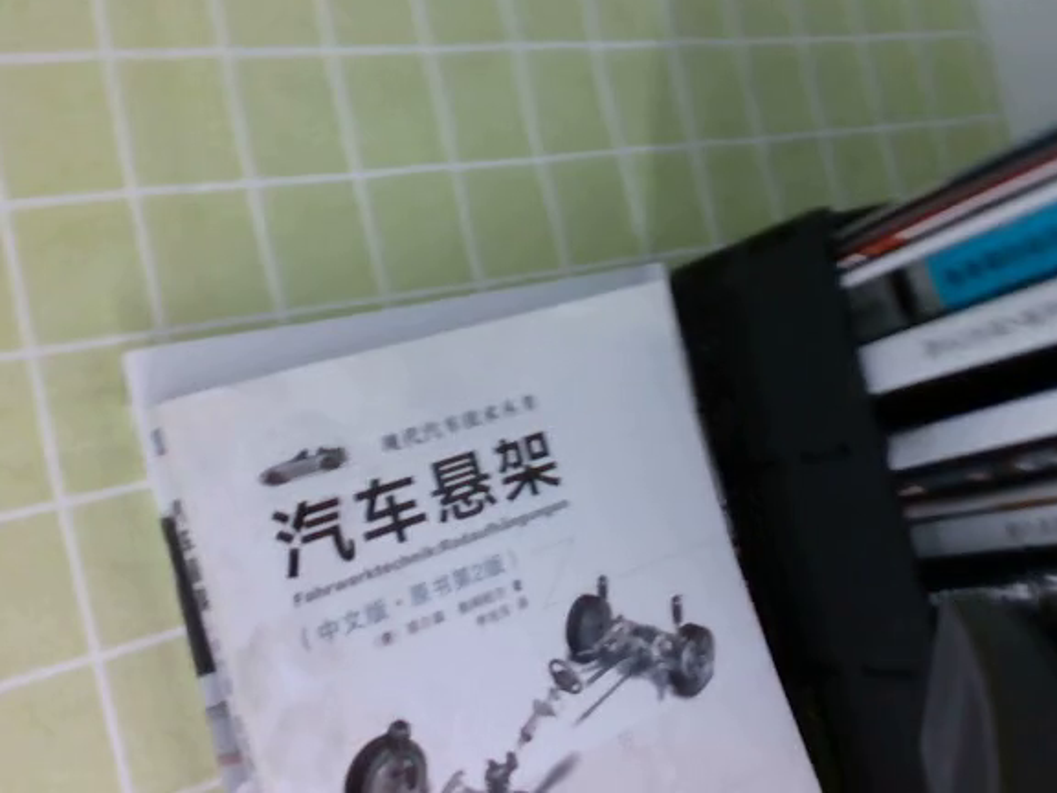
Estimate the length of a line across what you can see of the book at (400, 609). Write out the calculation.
Actual size ≈ 19.4 cm
Endpoints: (214, 653), (726, 535)
Apparent size = √((726 - 214)² + (653 - 535)²) = 525 px
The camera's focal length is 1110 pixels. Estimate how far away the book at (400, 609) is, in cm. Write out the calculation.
Depth = focal length · actual size / apparent size = 1110 · 19.4 / 525 = 41.0 cm
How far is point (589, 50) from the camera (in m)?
0.505
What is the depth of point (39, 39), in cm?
38.5
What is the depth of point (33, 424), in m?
0.358
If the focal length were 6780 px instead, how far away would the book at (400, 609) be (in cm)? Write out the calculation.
Depth = focal length · actual size / apparent size = 6780 · 19.4 / 525 = 250.5 cm
